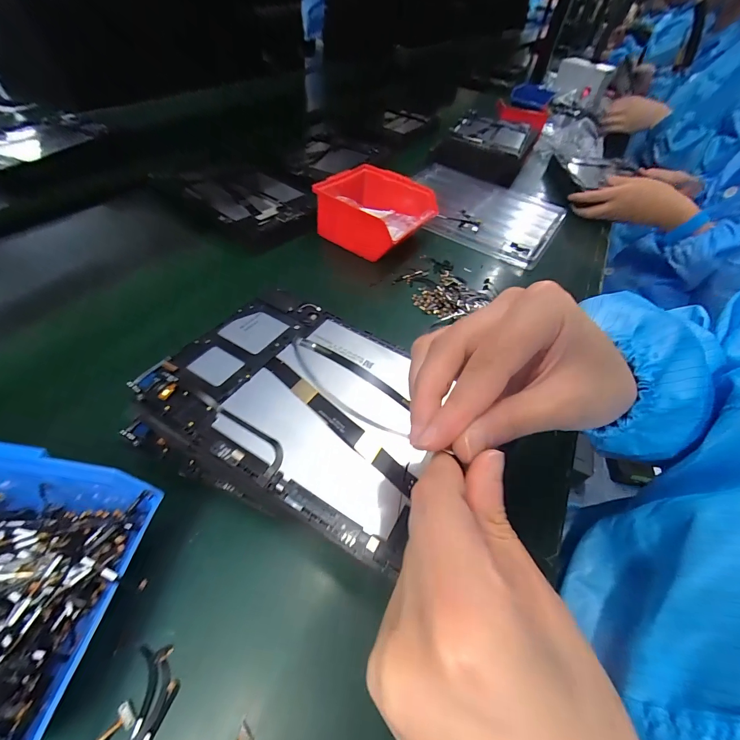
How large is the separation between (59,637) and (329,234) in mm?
434

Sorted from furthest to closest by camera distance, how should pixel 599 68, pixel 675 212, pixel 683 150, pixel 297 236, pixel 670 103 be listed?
pixel 599 68 > pixel 670 103 > pixel 683 150 > pixel 675 212 > pixel 297 236

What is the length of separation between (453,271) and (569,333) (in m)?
0.34

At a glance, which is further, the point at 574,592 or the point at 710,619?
the point at 574,592

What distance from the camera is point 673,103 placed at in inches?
34.32

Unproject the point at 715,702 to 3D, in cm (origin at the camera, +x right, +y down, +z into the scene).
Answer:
(14.0, 13.4, 13.9)

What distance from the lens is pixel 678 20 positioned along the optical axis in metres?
1.52

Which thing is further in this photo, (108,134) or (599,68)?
(599,68)

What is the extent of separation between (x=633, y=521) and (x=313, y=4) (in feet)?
8.41

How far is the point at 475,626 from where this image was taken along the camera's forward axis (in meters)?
0.07

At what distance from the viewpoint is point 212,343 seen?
26.8cm

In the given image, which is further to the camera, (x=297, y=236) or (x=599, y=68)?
(x=599, y=68)

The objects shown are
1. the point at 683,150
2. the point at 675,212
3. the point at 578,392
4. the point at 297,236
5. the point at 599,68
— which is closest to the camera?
the point at 578,392

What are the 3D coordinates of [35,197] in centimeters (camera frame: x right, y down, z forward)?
(-54.5, -28.1, 56.0)

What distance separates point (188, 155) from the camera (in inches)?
32.05

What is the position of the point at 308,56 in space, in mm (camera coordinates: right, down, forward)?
(-261, -1332, 1461)

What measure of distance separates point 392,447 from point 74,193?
73.9cm

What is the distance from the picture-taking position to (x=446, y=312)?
1.306 feet

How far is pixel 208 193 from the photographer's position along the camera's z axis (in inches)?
20.06

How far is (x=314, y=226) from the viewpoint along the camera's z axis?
479mm

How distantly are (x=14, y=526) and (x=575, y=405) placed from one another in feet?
1.03

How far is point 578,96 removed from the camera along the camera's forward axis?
1.15m

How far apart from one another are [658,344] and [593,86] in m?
1.47
